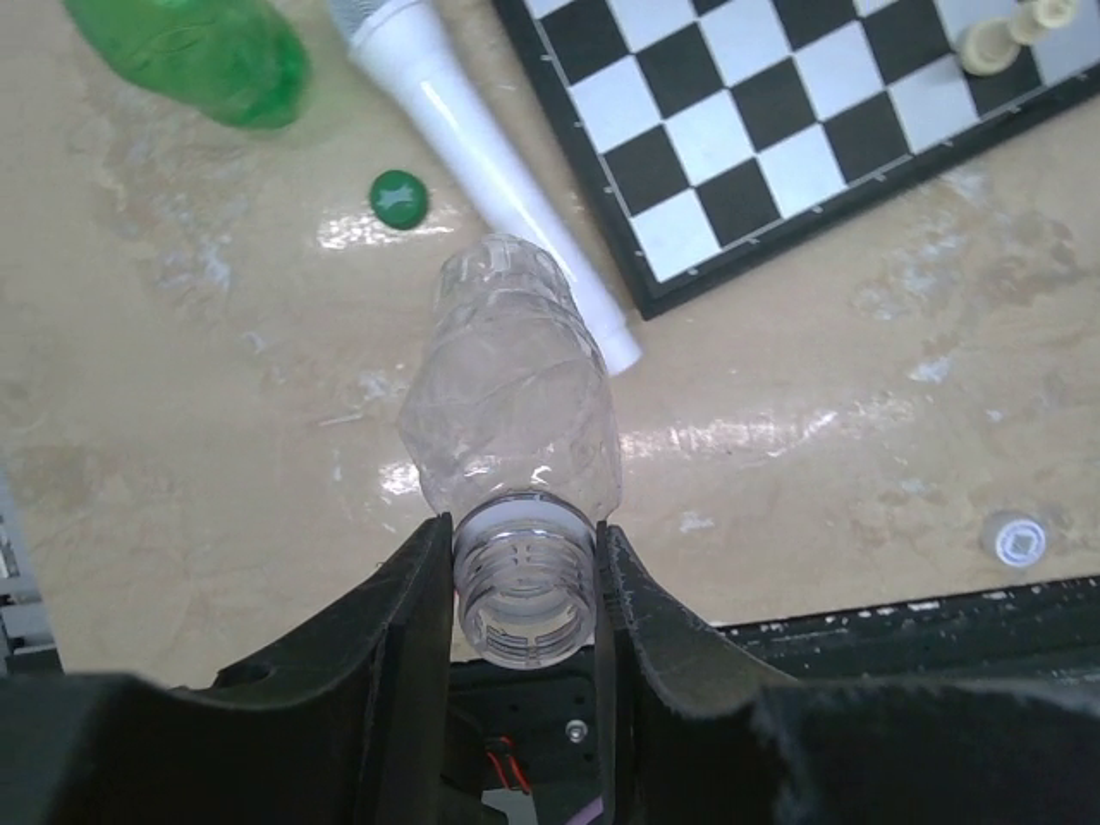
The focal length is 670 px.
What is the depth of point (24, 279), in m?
0.371
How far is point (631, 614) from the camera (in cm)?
8.9
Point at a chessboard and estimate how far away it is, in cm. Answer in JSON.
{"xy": [727, 128], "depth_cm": 33.6}
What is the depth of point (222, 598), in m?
0.406
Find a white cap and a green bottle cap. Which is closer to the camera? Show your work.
White cap: at (1014, 537), depth ≈ 39.8 cm
Green bottle cap: at (399, 196), depth ≈ 35.1 cm
Comparison: 35.1 < 39.8
Closer: green bottle cap
